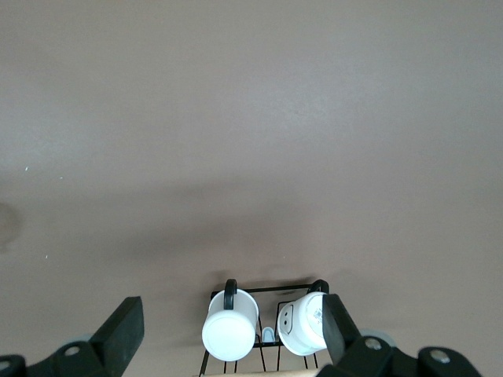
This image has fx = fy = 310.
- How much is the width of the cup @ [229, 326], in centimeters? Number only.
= 8.1
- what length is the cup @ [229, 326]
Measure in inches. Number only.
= 4.6
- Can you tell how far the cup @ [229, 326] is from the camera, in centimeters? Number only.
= 48.1
